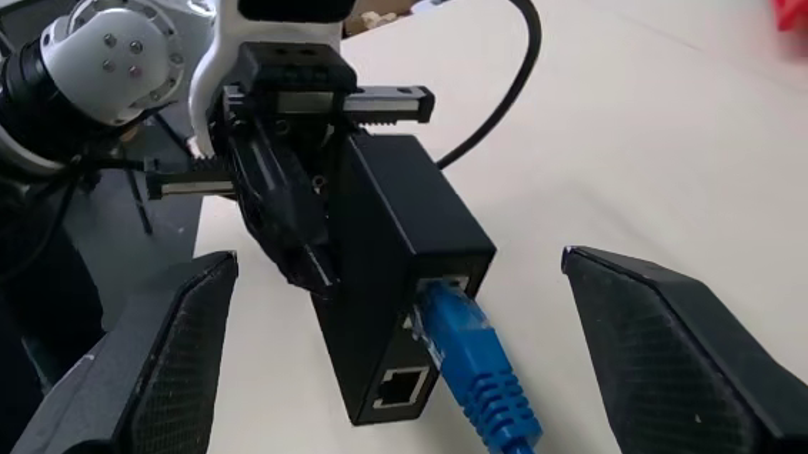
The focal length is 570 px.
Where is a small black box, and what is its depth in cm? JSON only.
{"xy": [403, 230], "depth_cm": 11.7}
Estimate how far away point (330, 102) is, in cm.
18.9
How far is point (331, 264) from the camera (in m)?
0.145
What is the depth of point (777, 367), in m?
0.063
